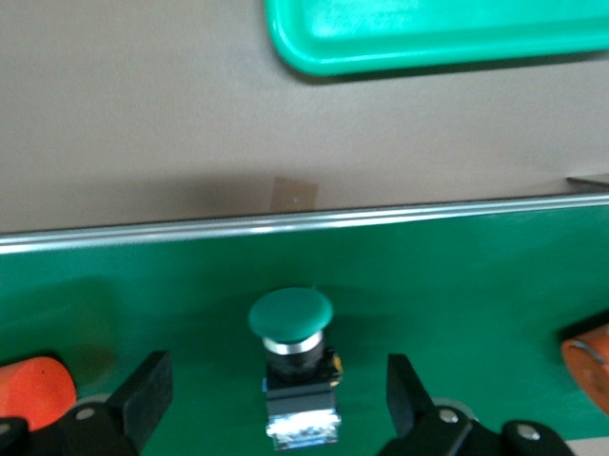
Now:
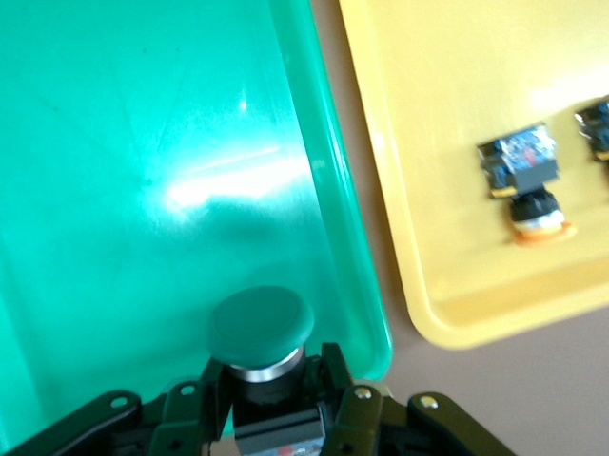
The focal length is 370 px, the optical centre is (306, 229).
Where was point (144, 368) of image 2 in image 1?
out of view
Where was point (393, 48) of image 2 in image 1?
out of view
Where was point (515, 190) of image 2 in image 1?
out of view
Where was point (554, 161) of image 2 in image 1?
out of view
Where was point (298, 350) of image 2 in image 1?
moved
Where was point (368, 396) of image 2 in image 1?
on the gripper
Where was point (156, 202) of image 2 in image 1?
out of view
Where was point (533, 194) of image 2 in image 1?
out of view
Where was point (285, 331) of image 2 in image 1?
moved
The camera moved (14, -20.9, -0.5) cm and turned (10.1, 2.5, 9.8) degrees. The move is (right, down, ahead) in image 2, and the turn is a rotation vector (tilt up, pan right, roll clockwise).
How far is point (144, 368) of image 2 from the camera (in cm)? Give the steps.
Match in image 1: out of view, so can't triangulate
Estimated depth: about 24.6 cm
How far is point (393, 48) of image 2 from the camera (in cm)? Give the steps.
Match in image 1: out of view, so can't triangulate
Estimated depth: about 25.1 cm
